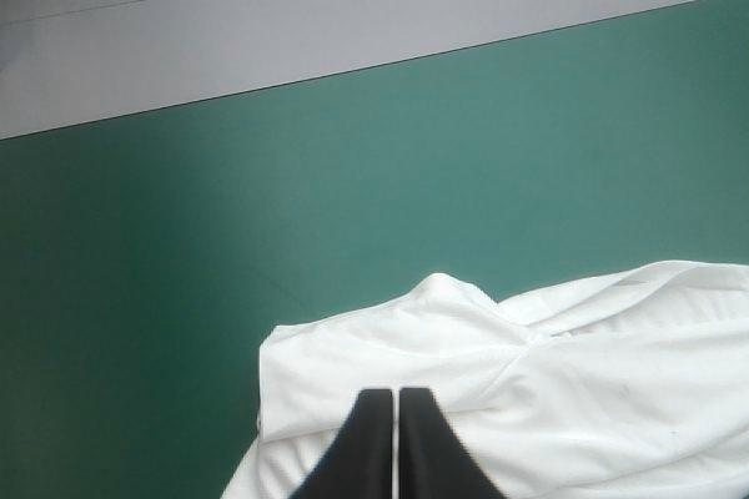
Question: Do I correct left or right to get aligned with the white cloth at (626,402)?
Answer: right

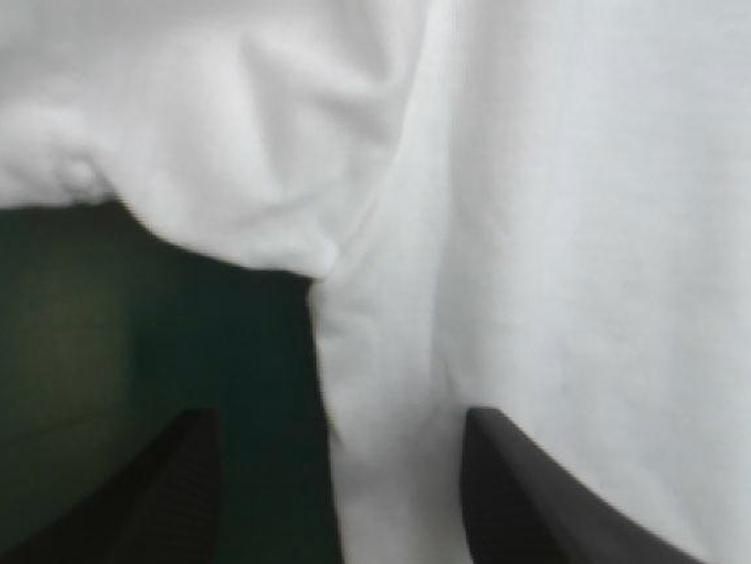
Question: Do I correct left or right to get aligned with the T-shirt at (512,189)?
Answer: right

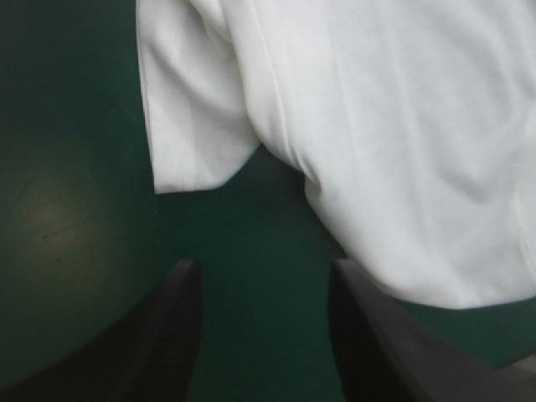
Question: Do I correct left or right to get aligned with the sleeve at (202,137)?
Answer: left

